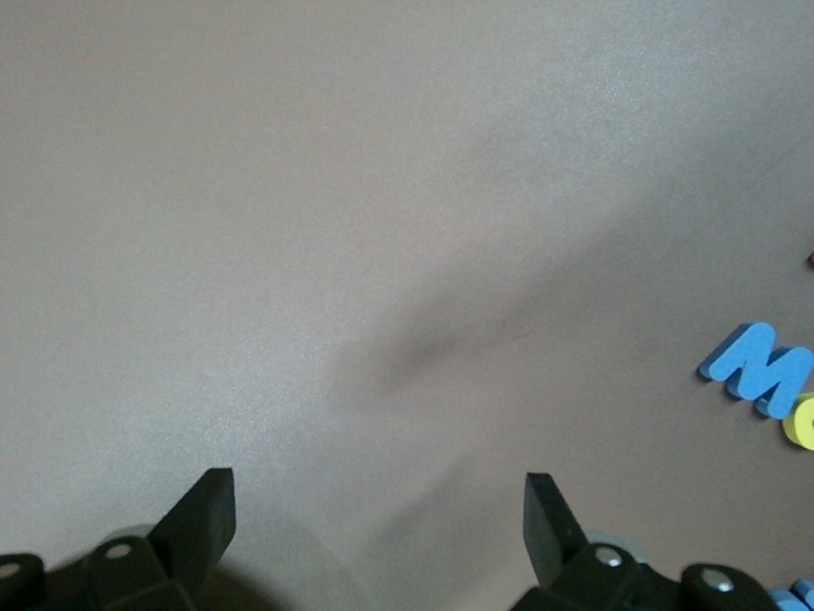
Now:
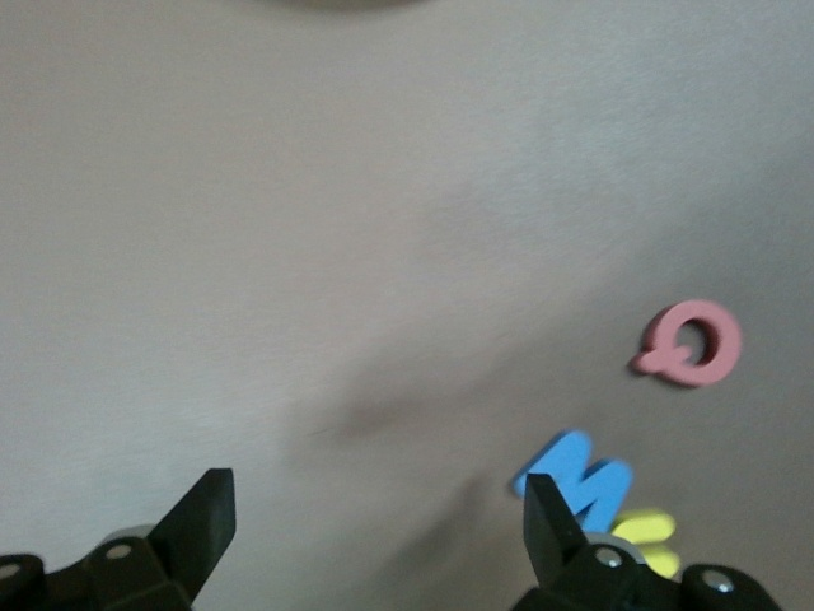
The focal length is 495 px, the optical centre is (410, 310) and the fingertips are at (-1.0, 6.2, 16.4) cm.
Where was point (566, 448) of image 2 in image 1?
[753, 337]
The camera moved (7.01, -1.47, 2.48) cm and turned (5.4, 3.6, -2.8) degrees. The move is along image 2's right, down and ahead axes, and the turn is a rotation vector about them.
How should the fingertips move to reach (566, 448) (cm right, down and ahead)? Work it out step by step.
Same point in image 1: (753, 337)
Lens distortion: small
With the camera's turn undone = (753, 337) rotated by (-5.4, -3.6, 2.8) degrees = (709, 398)
Disparity in x = 709 - 566 = 143 px
Pixels from centre = 709 - 410 = 299 px
Depth = (focal length * move right - pixels from centre * move ahead) / disparity = (495 * 7.01 - 299 * 2.48) / 143 = (3469.95 - 741.52) / 143 = 2728.43 / 143 = 19.1 cm
Right of the camera = (x - centre x) * depth / focal length = (566 - 410) * 19.1 / 495 = 6.0 cm
Down from the camera = (y - centre y) * depth / focal length = (448 - 310) * 19.1 / 495 = 5.3 cm
Offset = (right, down, depth) - fingertips = (6.0, 5.3, 19.1) - (-1.0, 6.2, 16.4) = (7.0, -0.9, 2.7) cm
Between the fingers? no
